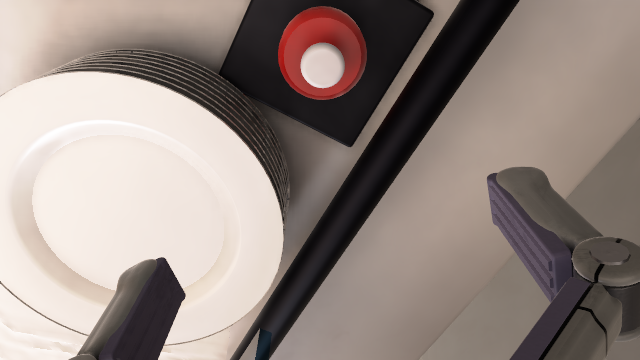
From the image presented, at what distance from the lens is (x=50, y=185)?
0.360 m

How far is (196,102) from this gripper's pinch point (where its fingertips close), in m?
0.218

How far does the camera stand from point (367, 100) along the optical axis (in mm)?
405

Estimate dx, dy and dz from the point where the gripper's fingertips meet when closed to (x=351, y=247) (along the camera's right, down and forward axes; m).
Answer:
(0.033, 0.057, 0.360)

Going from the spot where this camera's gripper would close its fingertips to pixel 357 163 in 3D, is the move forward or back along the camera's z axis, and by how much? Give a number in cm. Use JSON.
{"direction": "forward", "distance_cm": 23.4}

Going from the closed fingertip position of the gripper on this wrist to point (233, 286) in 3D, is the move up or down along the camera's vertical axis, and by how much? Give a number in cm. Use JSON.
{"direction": "down", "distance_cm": 7.7}

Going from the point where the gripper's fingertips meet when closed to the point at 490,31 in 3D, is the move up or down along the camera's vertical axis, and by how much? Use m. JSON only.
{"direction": "up", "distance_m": 0.117}

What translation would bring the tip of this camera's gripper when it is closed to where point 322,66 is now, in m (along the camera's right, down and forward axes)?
(0.000, -0.097, 0.191)

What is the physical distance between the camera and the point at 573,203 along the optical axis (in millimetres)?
1311

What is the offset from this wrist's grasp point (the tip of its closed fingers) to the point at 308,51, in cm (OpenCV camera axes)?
(-1.0, -10.7, 18.8)

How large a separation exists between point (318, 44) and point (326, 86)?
0.030 metres

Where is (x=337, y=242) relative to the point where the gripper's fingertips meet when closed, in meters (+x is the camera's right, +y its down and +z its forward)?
(0.013, 0.037, 0.251)

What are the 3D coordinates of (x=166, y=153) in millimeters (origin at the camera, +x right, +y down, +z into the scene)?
(-119, -21, 347)

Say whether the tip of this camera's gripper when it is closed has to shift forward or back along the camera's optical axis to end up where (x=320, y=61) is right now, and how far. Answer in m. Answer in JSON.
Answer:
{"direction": "forward", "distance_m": 0.190}

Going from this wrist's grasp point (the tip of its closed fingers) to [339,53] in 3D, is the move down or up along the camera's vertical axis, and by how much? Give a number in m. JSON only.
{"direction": "up", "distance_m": 0.106}

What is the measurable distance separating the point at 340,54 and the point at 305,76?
0.029 metres

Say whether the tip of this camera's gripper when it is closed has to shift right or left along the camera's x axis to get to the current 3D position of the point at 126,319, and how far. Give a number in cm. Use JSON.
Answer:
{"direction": "left", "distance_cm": 4.9}

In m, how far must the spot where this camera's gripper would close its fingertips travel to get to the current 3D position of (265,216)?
0.236

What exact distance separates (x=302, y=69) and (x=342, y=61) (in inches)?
1.15

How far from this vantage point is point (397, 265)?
0.500 metres
